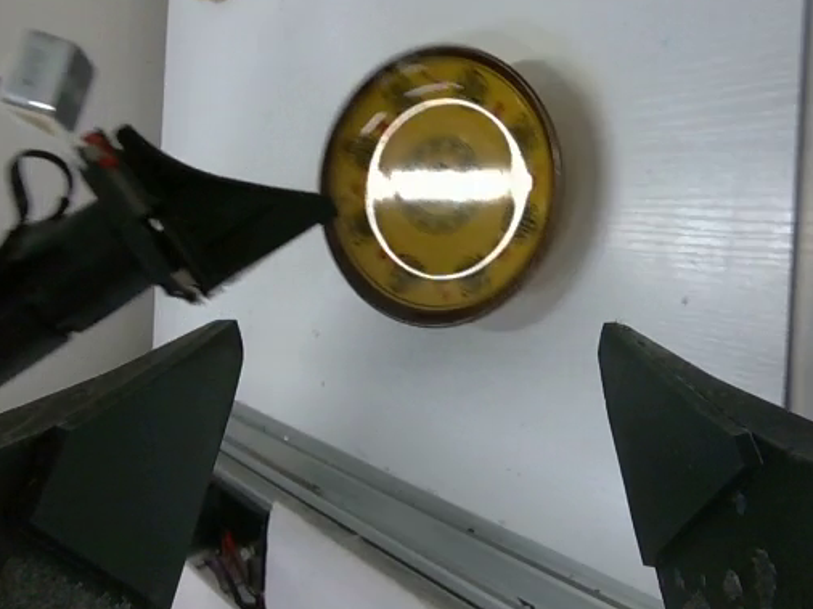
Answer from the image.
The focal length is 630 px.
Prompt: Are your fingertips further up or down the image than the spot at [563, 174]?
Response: down

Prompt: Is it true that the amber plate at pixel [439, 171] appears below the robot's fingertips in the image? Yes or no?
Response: no

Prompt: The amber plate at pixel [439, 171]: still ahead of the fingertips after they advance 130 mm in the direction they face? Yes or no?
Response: yes

